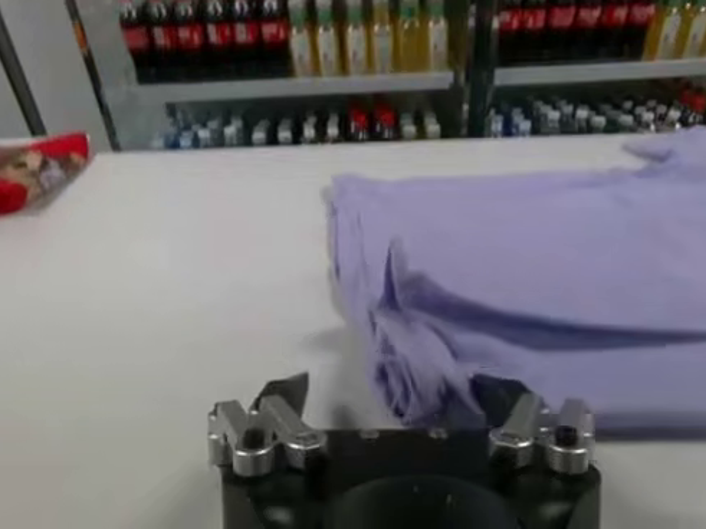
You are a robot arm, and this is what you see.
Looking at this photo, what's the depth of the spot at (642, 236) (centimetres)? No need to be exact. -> 38 centimetres
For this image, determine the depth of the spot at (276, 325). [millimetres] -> 311 millimetres
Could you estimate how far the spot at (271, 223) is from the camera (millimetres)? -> 429 millimetres
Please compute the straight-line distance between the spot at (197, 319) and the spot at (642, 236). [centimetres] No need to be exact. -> 35 centimetres
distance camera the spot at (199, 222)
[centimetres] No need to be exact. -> 44 centimetres
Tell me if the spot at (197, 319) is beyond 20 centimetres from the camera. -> Yes
